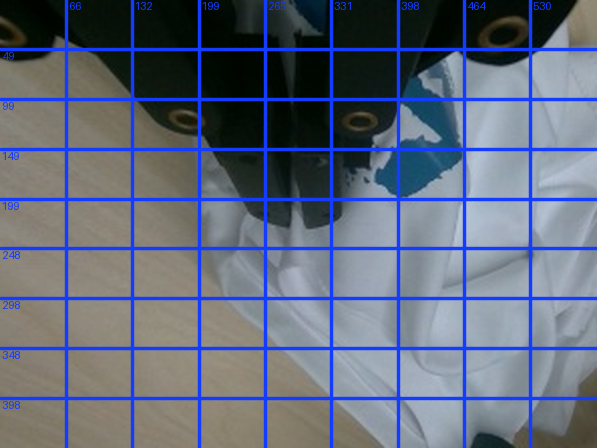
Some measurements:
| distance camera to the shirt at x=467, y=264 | 5.3 inches |
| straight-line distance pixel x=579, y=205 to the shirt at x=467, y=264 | 2.7 inches |
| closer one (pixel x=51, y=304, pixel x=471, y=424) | pixel x=51, y=304 |
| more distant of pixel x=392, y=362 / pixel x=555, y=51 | pixel x=392, y=362 |
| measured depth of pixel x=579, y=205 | 6.4 inches |
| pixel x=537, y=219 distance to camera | 6.4 inches |
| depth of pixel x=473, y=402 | 6.9 inches |
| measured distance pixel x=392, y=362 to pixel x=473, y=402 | 1.8 inches |
